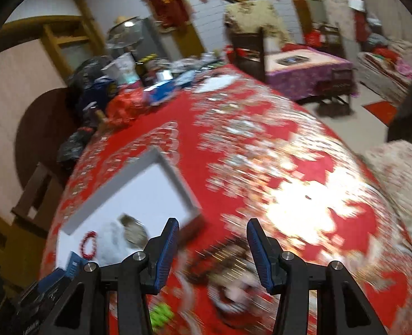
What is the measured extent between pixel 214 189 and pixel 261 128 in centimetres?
15.5

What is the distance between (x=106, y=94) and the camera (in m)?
0.762

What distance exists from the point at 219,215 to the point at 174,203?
79 mm

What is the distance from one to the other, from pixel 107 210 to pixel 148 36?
1.937 meters

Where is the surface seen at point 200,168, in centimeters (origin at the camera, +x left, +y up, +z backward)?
(1.0, -0.1, -30.2)

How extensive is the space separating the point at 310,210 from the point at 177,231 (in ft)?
0.519

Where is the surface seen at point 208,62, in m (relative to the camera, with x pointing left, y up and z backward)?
(-0.014, 0.631, -0.901)

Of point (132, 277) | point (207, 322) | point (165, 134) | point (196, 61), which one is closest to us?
point (132, 277)

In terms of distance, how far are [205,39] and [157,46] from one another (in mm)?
1018

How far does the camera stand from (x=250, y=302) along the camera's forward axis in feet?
0.429

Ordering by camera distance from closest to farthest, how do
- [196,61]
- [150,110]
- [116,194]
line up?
[116,194] → [150,110] → [196,61]

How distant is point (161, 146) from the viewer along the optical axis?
0.418 meters

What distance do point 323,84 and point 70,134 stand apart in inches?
93.23

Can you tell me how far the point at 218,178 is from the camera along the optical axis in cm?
26.8

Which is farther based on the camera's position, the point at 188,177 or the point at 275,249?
the point at 188,177

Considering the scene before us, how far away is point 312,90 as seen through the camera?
4.711 feet

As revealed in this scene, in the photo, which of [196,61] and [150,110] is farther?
[196,61]

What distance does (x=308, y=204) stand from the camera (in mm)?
181

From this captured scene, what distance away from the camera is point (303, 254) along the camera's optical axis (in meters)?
0.144

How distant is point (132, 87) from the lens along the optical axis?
83.8 centimetres

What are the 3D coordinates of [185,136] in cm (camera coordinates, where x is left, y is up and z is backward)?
(4.8, 7.4, -40.1)

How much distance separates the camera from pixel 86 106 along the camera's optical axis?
29.06 inches
